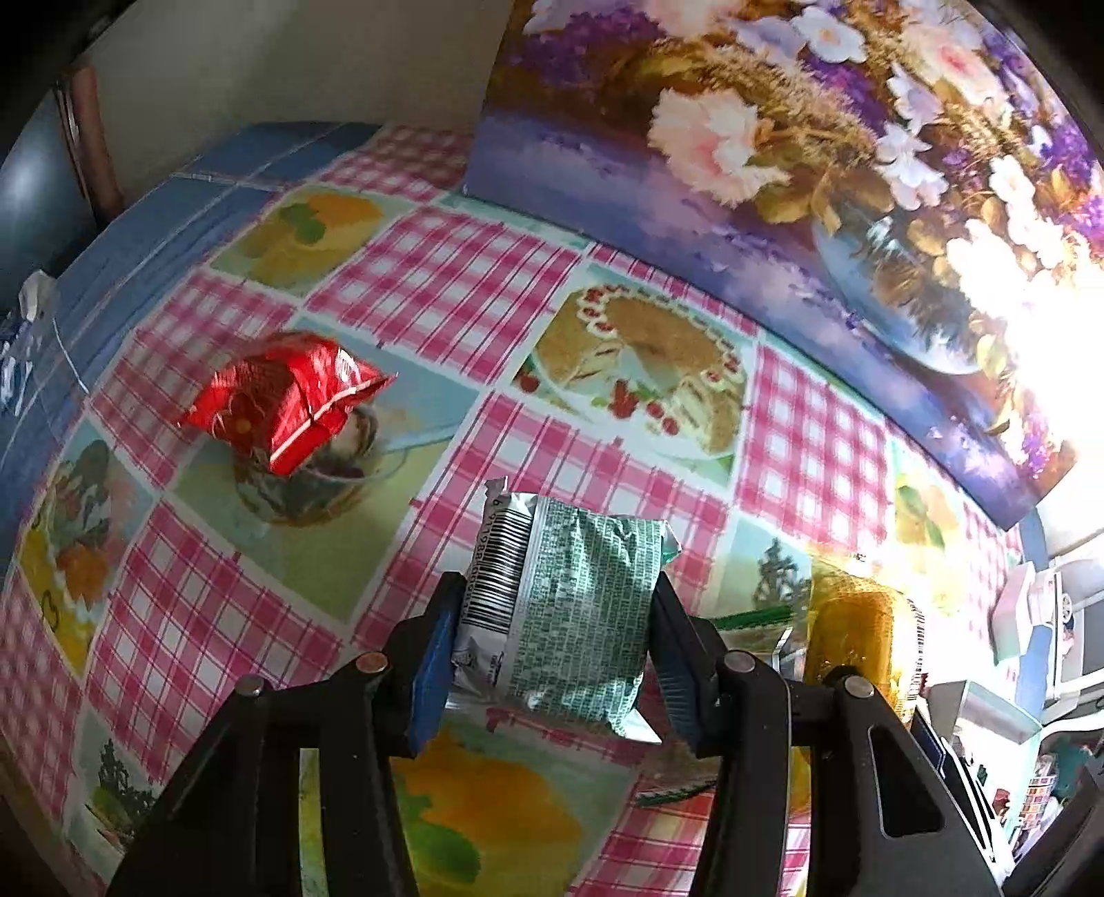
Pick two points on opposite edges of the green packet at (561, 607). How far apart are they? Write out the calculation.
Physical size ≈ 4.6 cm
Opposite edges: (467, 587), (646, 625)
Size in the image = sqrt((646 - 467)^2 + (625 - 587)^2) = 183 px
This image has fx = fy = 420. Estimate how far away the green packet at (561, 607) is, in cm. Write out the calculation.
Depth = focal length * physical size / size in the image = 420 * 4.6 / 183 = 10.6 cm
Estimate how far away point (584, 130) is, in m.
0.195
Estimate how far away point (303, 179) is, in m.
0.245
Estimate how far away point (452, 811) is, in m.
0.115
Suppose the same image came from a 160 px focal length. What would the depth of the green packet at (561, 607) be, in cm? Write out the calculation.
Depth = focal length * physical size / size in the image = 160 * 4.6 / 183 = 4.0 cm
